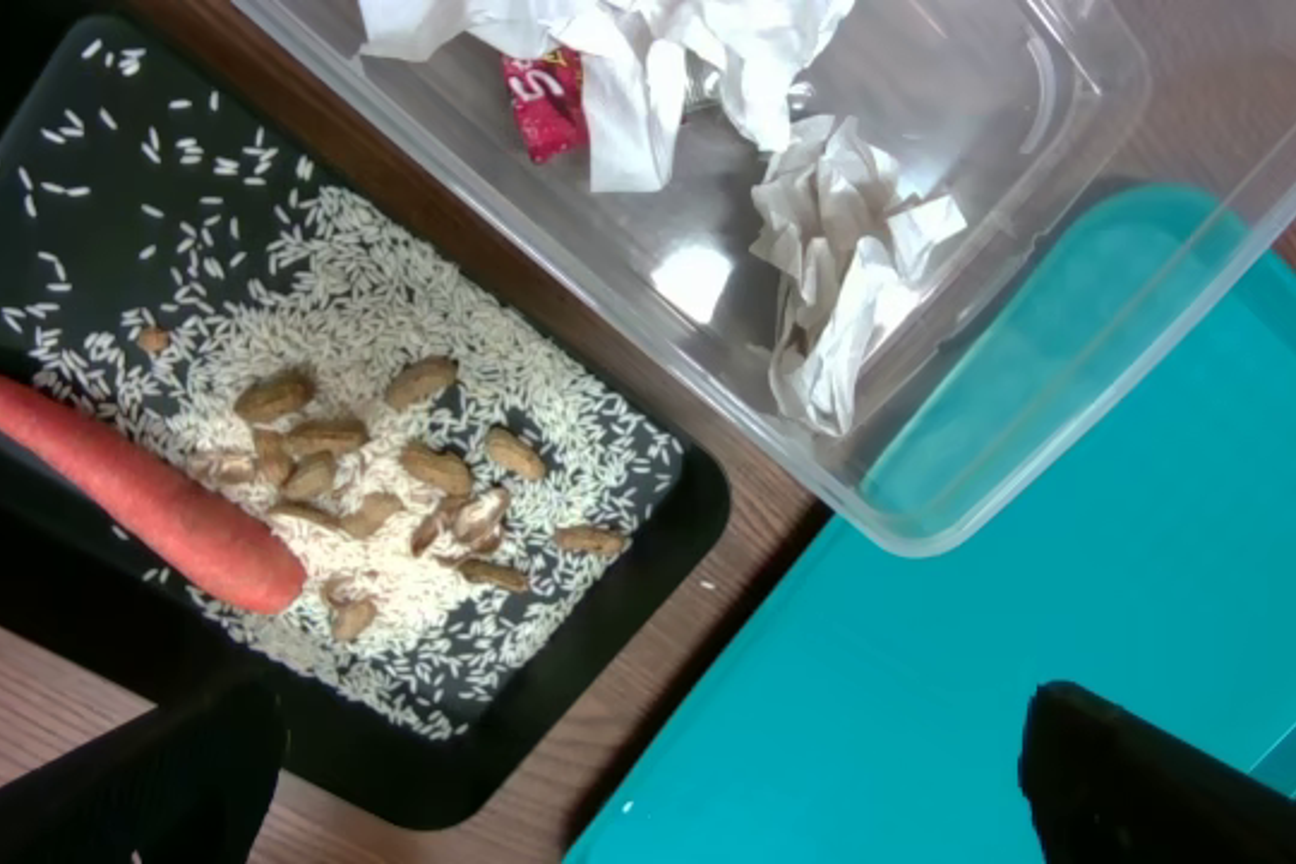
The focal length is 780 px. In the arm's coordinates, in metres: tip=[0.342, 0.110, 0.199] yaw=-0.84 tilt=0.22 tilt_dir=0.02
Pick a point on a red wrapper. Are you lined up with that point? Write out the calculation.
Red wrapper: at (543, 80)
Where the gripper would land: (572, 370)
Gap right in the image ≈ -0.009 m
Gap up in the image ≈ 0.094 m
Image right, in the arm's axes = (cos(yaw), sin(yaw)) = (cos(-0.84), sin(-0.84)) = (0.667, -0.745)
Image up, in the arm's axes = (-sin(yaw), cos(yaw)) = (0.745, 0.667)
Move = gap right · image right + gap up · image up = -0.009 · (0.667, -0.745) + 0.094 · (0.745, 0.667) = (0.064, 0.069) m
Target = tip + move = (0.342, 0.110) + (0.064, 0.069) = (0.406, 0.179) m
Length of the move = √(0.064² + 0.069²) = 0.094 m
Lined up (within 0.02 m)? 0.094 ≥ 0.02, so no
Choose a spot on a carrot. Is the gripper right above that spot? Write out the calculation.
Carrot: at (198, 529)
Where the gripper would land: (572, 370)
Gap right in the image ≈ -0.132 m
Gap up in the image ≈ -0.050 m
Image right, in the arm's axes = (cos(yaw), sin(yaw)) = (cos(-0.84), sin(-0.84)) = (0.667, -0.745)
Image up, in the arm's axes = (-sin(yaw), cos(yaw)) = (0.745, 0.667)
Move = gap right · image right + gap up · image up = -0.132 · (0.667, -0.745) + (-0.050) · (0.745, 0.667) = (-0.125, 0.065) m
Target = tip + move = (0.342, 0.110) + (-0.125, 0.065) = (0.217, 0.175) m
Length of the move = √((-0.125)² + 0.065²) = 0.141 m
Lined up (within 0.02 m)? 0.141 ≥ 0.02, so no
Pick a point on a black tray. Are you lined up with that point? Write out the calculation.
Black tray: at (25, 567)
Where the gripper would land: (572, 370)
Gap right in the image ≈ -0.193 m
Gap up in the image ≈ -0.064 m
Image right, in the arm's axes = (cos(yaw), sin(yaw)) = (cos(-0.84), sin(-0.84)) = (0.667, -0.745)
Image up, in the arm's axes = (-sin(yaw), cos(yaw)) = (0.745, 0.667)
Move = gap right · image right + gap up · image up = -0.193 · (0.667, -0.745) + (-0.064) · (0.745, 0.667) = (-0.176, 0.101) m
Target = tip + move = (0.342, 0.110) + (-0.176, 0.101) = (0.166, 0.211) m
Length of the move = √((-0.176)² + 0.101²) = 0.203 m
Lined up (within 0.02 m)? 0.203 ≥ 0.02, so no
